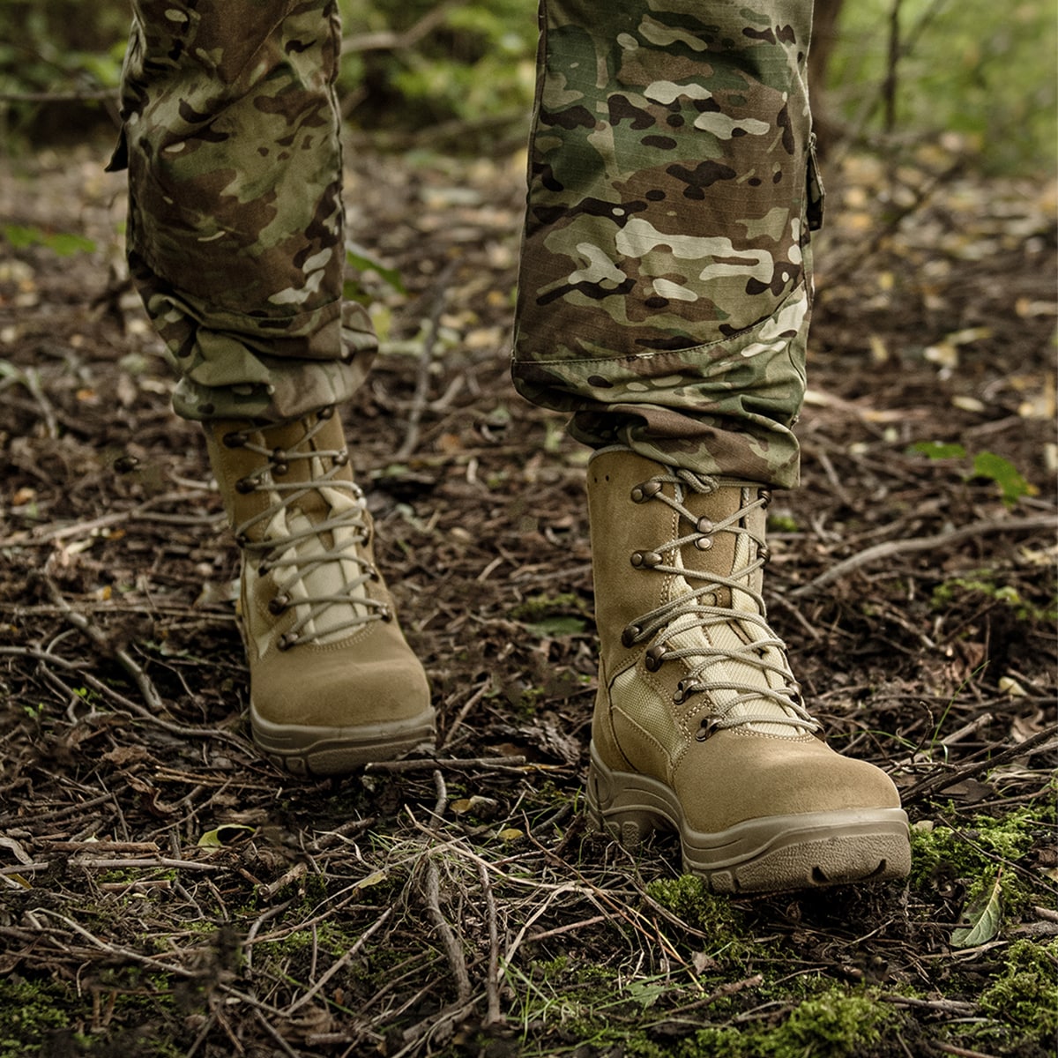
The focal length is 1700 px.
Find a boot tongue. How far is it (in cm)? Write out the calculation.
Position in the image: (734, 603)
Edges: (711, 493), (753, 730)
Size in the image = √((753 - 711)² + (730 - 493)²) = 241 px
Physical size ≈ 14.3 cm
Distance = focal length × physical size / size in the image = 1700 × 14.3 / 241 = 100.9 cm
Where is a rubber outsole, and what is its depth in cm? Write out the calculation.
Position in the image: (756, 839)
Edges: (587, 804), (908, 864)
Size in the image = √((908 - 587)² + (864 - 804)²) = 327 px
Physical size ≈ 17.5 cm
Distance = focal length × physical size / size in the image = 1700 × 17.5 / 327 = 91.0 cm
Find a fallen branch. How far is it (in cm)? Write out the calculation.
Position in the image: (446, 935)
Edges: (427, 862), (466, 1002)
Size in the image = √((466 - 427)² + (1002 - 862)²) = 145 px
Physical size ≈ 7.5 cm
Distance = focal length × physical size / size in the image = 1700 × 7.5 / 145 = 87.9 cm
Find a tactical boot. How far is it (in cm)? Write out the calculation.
Position in the image: (714, 696)
Edges: (607, 449), (797, 887)
Size in the image = √((797 - 607)² + (887 - 449)²) = 477 px
Physical size ≈ 28.1 cm
Distance = focal length × physical size / size in the image = 1700 × 28.1 / 477 = 100.1 cm
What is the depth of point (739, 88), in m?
0.953
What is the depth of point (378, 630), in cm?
114.7
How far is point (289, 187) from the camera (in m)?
1.110
